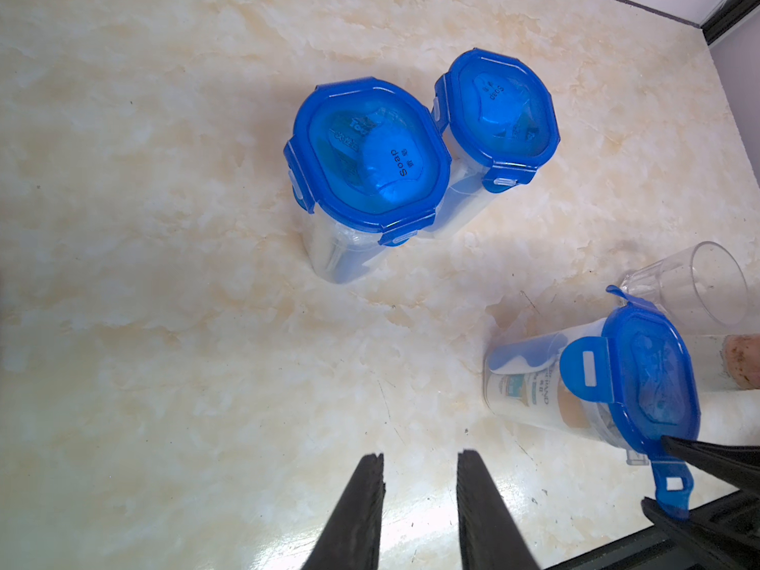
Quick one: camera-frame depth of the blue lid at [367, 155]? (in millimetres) 178mm
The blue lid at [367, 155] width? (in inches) 3.3in
